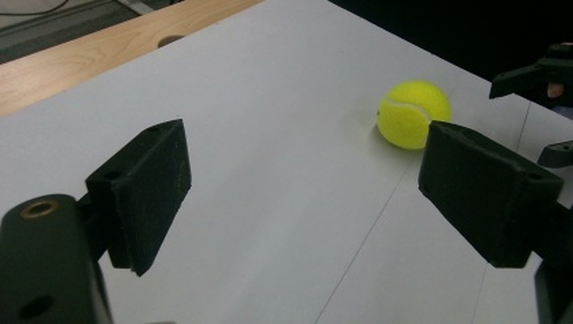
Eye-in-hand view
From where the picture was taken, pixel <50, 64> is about 32.4 centimeters away.
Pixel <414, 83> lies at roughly 27.2 centimeters from the camera.
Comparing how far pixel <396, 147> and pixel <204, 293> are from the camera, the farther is pixel <396, 147>.
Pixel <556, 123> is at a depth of 38.1 centimeters.
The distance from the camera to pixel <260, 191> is 24.6 centimeters.
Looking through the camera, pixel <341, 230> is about 23.8 centimeters away.
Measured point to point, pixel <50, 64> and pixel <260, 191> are 28.6 centimeters apart.
